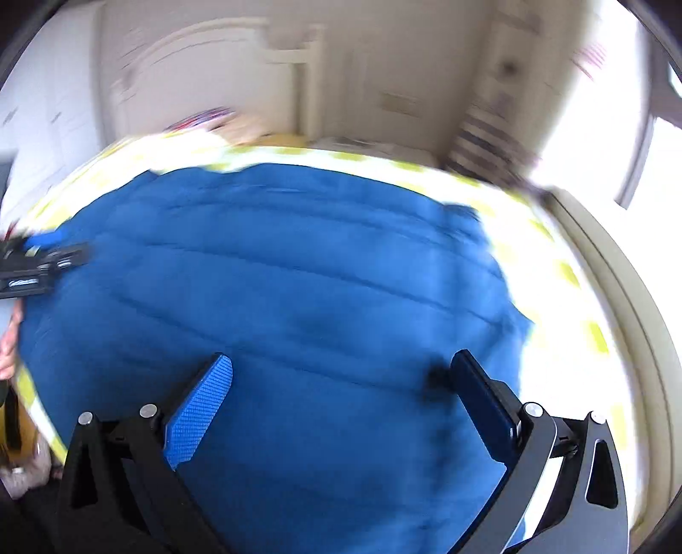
**Question:** Depth reading at pixel (259, 74)? No need to be exact.
**Answer:** 865 millimetres

**Question:** Depth reading at pixel (156, 247)? No need to be exact.
**Answer:** 145 millimetres

**Question:** Depth reading at pixel (314, 477)? No need to be exact.
**Answer:** 79 millimetres

**Question:** Depth reading at pixel (412, 278)? No need to be exact.
**Answer:** 139 millimetres

**Question:** Depth reading at pixel (520, 166)? No need to be exact.
**Answer:** 401 millimetres

**Question:** Depth reading at pixel (446, 219)? No need to be exact.
**Answer:** 191 millimetres

